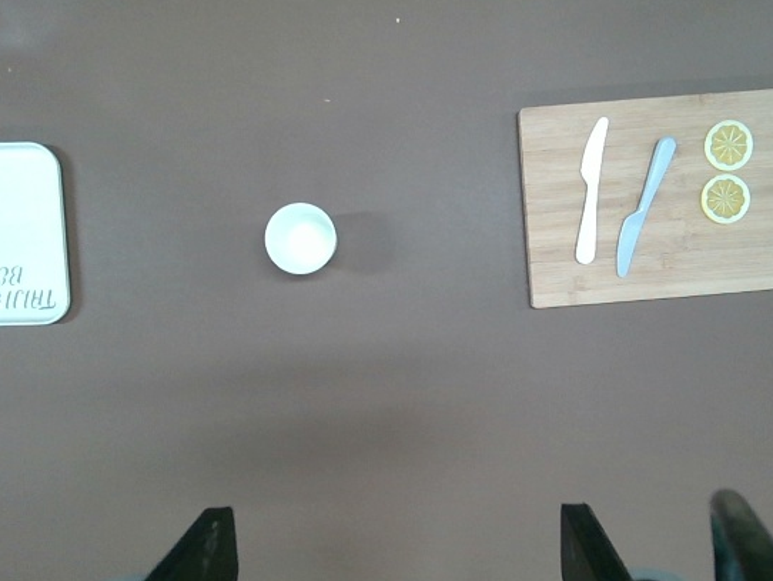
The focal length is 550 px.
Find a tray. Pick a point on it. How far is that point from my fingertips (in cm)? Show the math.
Where the fingertips would meet: pixel (397, 513), depth ~ 16.4 cm
Tray: pixel (17, 230), depth ~ 67.2 cm
Forward = object depth - fingertip depth = 67.2 - 16.4 = 50.8 cm
Right of the fingertips ~ -50.1 cm
Down from the fingertips ~ -16.0 cm
Straight-line distance = sqrt(forward**2 + right**2 + down**2) = sqrt(50.8**2 + (-50.1)**2 + (-16.0)**2) = 73.1 cm
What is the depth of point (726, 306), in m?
0.68
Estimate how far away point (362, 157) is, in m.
0.67
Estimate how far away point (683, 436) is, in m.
0.69
